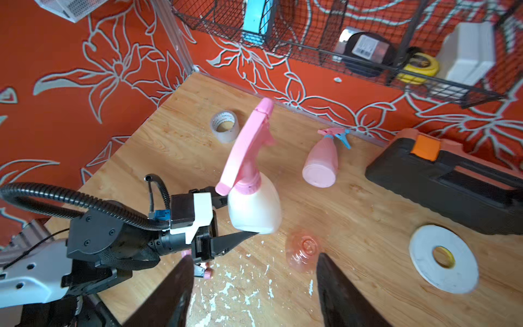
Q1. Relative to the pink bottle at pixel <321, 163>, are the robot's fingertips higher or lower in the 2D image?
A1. Lower

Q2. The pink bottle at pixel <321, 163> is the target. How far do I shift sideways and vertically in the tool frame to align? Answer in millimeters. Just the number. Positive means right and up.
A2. (155, -119)

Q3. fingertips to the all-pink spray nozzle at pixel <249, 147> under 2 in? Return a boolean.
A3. False

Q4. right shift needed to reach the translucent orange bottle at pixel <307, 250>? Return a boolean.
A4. True

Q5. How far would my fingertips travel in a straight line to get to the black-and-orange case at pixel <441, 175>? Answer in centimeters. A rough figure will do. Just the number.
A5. 42

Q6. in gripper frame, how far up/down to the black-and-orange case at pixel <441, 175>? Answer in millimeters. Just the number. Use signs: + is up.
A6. -85

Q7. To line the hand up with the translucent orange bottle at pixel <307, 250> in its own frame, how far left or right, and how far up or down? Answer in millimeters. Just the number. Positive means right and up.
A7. (124, -295)

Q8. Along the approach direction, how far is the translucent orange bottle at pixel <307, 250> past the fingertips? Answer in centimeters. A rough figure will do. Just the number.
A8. 24

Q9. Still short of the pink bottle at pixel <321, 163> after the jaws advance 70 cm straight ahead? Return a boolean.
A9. False

